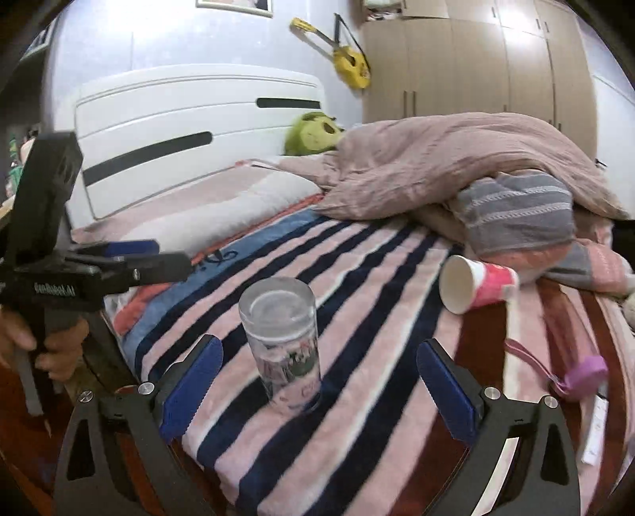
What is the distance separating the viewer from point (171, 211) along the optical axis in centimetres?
51.9

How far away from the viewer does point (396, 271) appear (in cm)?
41.7

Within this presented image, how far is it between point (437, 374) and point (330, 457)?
0.545 feet

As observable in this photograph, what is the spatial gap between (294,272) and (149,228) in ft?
1.00

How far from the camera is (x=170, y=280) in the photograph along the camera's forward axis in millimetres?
127

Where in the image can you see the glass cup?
[284,341]

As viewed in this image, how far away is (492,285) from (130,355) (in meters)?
0.58

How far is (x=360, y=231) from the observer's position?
57.8 centimetres

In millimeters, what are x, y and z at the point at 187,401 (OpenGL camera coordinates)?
(-49, -50, -74)

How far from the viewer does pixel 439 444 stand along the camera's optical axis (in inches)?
6.59

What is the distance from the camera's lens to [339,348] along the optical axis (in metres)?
0.29

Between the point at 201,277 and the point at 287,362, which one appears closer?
the point at 287,362

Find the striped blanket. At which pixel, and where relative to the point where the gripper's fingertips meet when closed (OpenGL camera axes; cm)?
[369,278], offset (8.7, 2.4, -27.5)

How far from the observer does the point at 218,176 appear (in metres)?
0.81

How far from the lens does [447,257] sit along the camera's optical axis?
1.493ft

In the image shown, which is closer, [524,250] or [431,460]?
[431,460]

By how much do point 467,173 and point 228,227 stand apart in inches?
21.26

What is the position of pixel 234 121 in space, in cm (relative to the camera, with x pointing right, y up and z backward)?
(-35.8, 65.2, -87.7)

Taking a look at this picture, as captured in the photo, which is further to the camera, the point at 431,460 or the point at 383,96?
the point at 383,96
